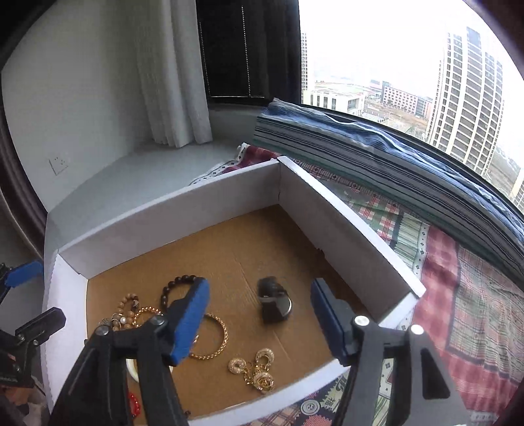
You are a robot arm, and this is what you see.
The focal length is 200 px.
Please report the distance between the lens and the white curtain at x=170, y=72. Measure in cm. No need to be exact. around 48 cm
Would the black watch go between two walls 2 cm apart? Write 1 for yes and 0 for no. 0
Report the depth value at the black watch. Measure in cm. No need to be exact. around 23 cm
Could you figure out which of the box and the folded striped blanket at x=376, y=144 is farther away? the folded striped blanket
